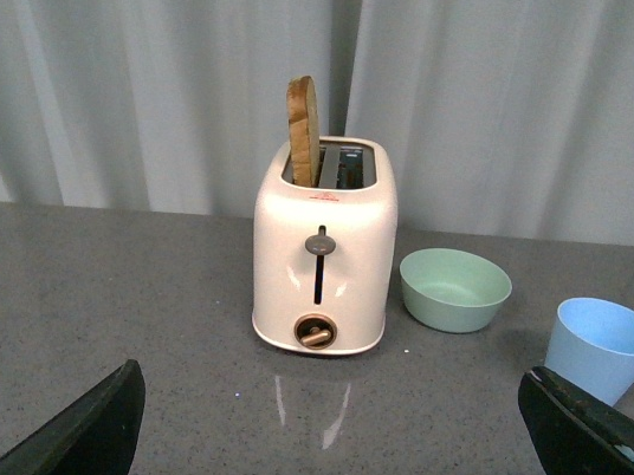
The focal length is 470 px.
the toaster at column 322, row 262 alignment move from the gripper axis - right: 0.021 m and down: 0.112 m
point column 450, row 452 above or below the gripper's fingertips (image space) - below
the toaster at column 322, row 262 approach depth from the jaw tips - 0.265 m
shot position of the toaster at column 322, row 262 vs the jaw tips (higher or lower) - higher
